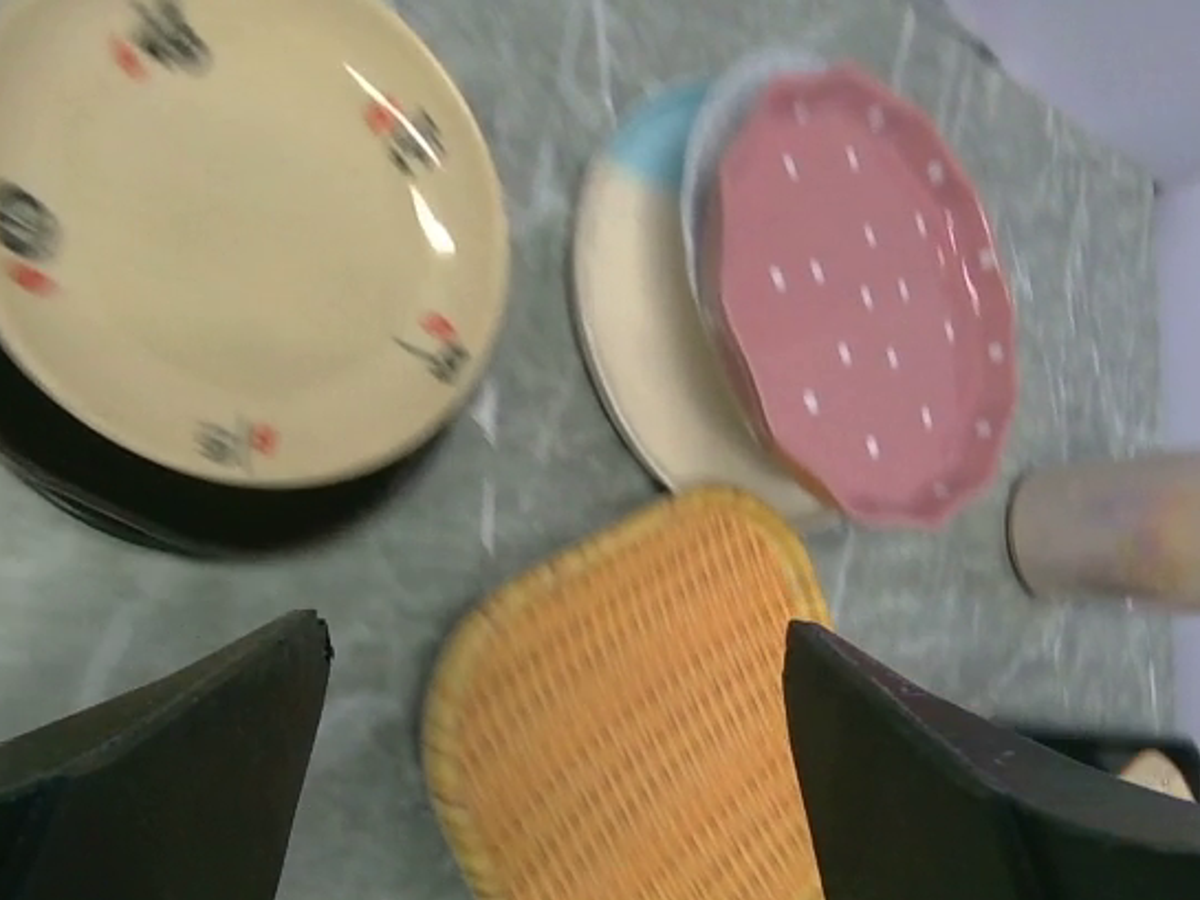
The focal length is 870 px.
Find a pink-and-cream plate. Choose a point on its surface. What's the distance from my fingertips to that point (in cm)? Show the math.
Where the fingertips would meet: at (554, 636), depth: about 14.9 cm
Pink-and-cream plate: at (859, 302), depth: about 36.9 cm
Forward = object depth - fingertip depth = 36.9 - 14.9 = 22.0 cm
Right of the fingertips: about 12.2 cm
Down from the fingertips: about -11.7 cm
Straight-line distance = sqrt(forward^2 + right^2 + down^2) = sqrt(22.0^2 + 12.2^2 + (-11.7)^2) = 27.7 cm
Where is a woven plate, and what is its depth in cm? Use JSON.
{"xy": [608, 760], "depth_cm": 33.4}
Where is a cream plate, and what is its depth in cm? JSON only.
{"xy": [219, 214], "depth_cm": 25.0}
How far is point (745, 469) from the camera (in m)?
0.390
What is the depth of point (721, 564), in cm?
36.8
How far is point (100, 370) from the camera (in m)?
0.228
